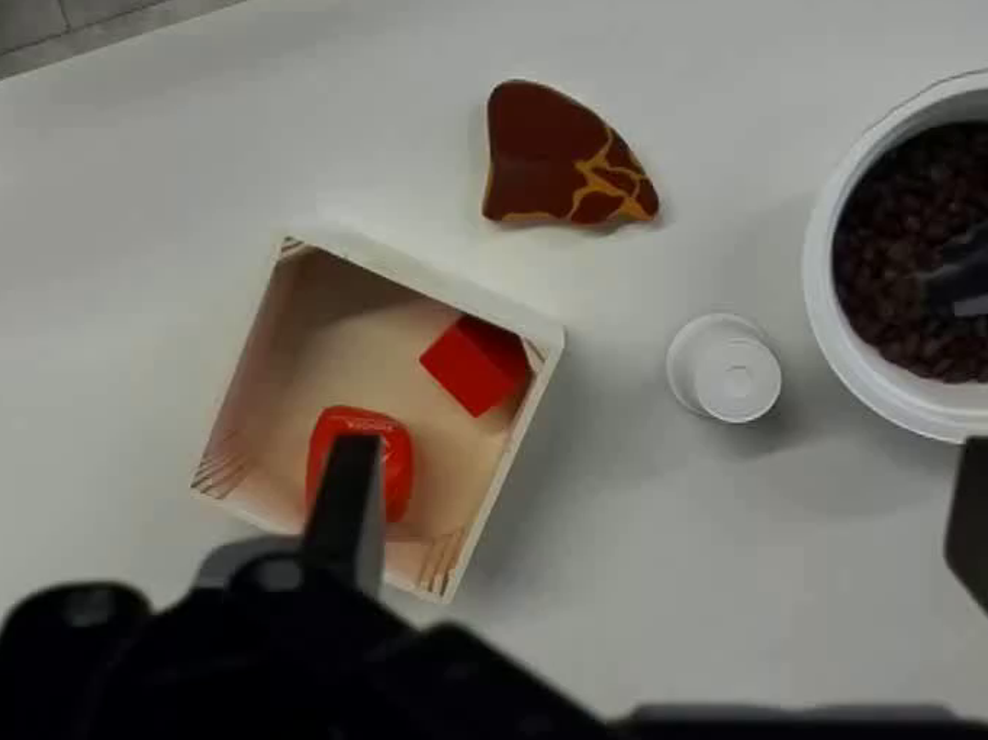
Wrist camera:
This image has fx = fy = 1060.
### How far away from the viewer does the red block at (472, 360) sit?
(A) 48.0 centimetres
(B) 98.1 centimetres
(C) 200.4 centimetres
A

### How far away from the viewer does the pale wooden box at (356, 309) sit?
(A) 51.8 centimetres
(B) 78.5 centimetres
A

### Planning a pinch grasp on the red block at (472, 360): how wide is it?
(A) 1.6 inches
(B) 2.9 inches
A

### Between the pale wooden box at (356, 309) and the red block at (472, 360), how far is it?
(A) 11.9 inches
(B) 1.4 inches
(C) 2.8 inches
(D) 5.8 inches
C

